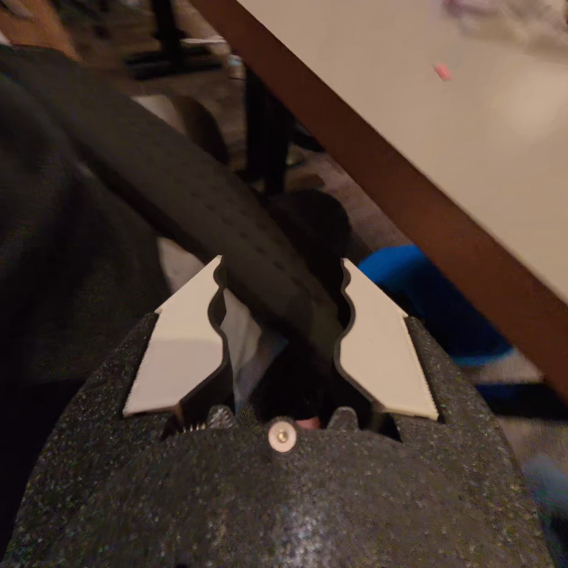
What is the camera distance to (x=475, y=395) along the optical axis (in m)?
0.06

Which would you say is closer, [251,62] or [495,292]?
[495,292]

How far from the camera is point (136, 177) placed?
187mm

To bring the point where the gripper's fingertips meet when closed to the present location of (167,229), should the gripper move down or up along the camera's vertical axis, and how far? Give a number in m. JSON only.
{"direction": "up", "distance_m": 0.027}

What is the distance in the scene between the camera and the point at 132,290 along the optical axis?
14.4 centimetres

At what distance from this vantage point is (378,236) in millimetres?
1125

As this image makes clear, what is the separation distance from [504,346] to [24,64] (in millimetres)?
1093

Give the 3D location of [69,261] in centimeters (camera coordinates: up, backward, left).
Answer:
(1.2, -12.4, 11.1)

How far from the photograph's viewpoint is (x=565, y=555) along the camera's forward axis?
602 mm

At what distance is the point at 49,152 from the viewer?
133 mm

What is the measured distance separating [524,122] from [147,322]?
226 mm

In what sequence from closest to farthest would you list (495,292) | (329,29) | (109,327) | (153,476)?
(153,476) → (495,292) → (109,327) → (329,29)

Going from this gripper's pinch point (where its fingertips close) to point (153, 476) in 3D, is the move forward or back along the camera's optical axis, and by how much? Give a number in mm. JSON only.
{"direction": "back", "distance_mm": 107}

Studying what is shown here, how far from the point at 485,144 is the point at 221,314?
0.527ft

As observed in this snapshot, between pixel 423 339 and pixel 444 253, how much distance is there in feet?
0.20

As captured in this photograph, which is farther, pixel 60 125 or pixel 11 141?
pixel 60 125

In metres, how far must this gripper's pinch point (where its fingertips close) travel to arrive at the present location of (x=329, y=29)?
0.17

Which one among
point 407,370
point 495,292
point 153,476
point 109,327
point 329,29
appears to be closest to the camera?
point 153,476

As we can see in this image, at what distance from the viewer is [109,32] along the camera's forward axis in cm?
163.1

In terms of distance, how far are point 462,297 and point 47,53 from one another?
1053 mm

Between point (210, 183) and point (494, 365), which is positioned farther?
point (494, 365)

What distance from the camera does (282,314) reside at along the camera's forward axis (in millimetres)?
158

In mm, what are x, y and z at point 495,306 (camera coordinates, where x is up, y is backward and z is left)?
(-10, -108, -95)

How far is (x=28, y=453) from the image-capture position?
0.315 ft

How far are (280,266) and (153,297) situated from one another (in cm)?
8.6

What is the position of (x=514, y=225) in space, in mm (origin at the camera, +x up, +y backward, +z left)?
(25, -101, -97)

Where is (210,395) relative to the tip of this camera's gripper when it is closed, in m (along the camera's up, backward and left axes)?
(-0.046, 0.085, 0.021)
